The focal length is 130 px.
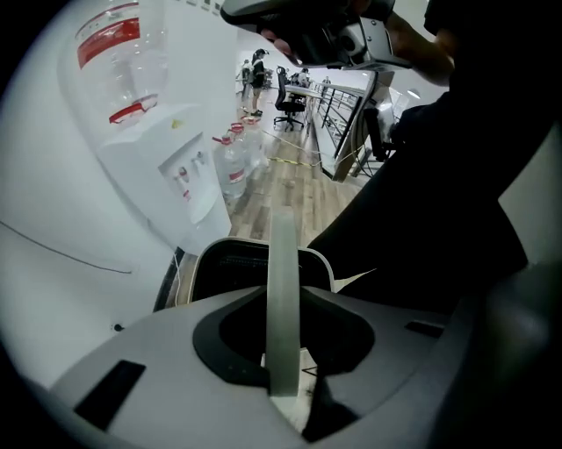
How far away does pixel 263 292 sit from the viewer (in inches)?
3.38

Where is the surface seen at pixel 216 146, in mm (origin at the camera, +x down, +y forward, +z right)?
(-565, 835, -475)

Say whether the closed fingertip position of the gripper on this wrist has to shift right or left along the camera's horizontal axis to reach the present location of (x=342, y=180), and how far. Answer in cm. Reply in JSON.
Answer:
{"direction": "right", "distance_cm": 73.3}

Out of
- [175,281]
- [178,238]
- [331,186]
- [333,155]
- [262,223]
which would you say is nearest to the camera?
[178,238]

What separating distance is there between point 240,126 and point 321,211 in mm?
1055

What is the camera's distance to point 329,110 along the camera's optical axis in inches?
86.05

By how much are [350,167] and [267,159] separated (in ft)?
3.339

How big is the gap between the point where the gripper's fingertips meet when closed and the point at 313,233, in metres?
0.999

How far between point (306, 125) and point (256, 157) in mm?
2168

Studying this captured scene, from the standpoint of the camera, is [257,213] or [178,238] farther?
[257,213]

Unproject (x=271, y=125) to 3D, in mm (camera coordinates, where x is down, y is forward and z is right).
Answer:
(-2036, 2406, -199)

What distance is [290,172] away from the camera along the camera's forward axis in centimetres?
149.9

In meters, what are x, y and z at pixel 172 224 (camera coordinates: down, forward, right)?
(0.005, 0.476, -0.467)

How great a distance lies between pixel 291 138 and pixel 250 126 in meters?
1.206

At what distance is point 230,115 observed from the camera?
101.7 cm

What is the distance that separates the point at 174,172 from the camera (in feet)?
1.078

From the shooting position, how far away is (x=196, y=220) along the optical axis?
0.480 metres

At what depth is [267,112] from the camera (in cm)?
303.2

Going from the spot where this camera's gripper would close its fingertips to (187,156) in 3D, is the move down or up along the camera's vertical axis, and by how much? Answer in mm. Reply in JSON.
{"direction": "up", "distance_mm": 278}

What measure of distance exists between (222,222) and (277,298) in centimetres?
77.7

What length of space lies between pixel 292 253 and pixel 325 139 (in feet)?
8.670

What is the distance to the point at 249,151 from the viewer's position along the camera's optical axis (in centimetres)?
123.1

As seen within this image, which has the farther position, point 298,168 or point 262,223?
point 298,168

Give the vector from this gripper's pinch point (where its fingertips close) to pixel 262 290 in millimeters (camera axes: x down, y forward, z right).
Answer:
(-5, -23, -21)

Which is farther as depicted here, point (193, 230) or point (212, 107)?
point (212, 107)

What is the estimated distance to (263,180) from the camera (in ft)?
4.449

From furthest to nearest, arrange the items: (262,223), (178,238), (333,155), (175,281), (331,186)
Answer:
(333,155) > (331,186) > (262,223) > (175,281) > (178,238)
